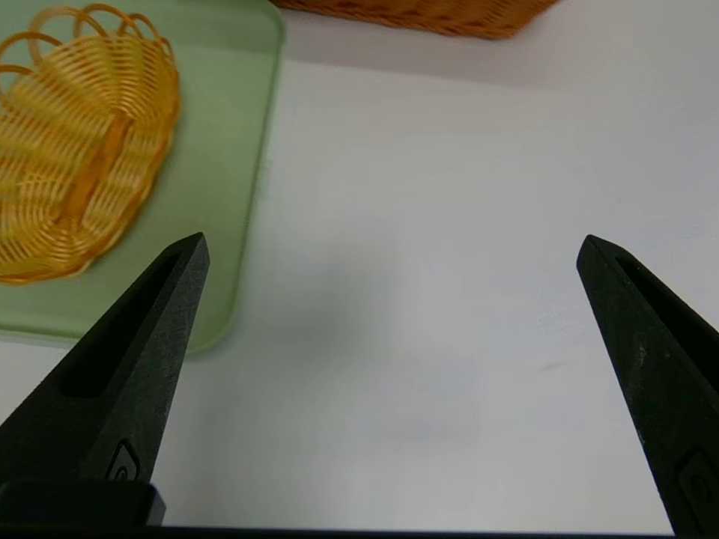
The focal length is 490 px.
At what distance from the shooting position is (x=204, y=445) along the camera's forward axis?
0.284m

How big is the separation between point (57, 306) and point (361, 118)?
0.784 feet

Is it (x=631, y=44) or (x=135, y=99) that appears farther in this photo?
(x=631, y=44)

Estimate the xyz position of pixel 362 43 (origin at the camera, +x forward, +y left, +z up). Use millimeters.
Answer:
(374, -2, 174)

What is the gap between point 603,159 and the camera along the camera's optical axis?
35.6 centimetres

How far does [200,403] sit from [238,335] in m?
0.046

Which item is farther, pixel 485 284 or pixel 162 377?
pixel 485 284

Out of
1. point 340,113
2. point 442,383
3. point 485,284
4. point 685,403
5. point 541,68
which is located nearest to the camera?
point 685,403

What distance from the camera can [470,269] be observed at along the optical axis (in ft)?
1.067

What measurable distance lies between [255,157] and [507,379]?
0.223 metres

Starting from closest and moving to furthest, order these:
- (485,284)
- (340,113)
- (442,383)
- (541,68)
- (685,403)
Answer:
(685,403) < (442,383) < (485,284) < (340,113) < (541,68)

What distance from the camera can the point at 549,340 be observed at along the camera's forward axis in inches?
12.37

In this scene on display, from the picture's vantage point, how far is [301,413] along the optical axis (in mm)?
292

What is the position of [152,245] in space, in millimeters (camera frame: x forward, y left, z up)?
(314, 135, 15)

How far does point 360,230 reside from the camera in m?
0.328

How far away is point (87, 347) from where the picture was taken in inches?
3.16

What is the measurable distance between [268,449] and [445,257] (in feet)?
0.541

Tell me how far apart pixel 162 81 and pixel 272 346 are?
19.2 cm

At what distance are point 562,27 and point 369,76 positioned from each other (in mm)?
165

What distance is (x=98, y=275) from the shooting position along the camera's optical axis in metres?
0.306

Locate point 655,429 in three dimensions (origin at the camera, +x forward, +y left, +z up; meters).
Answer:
(0.088, -0.053, -0.029)

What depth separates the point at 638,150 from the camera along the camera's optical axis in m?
0.361

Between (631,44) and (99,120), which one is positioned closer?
(99,120)
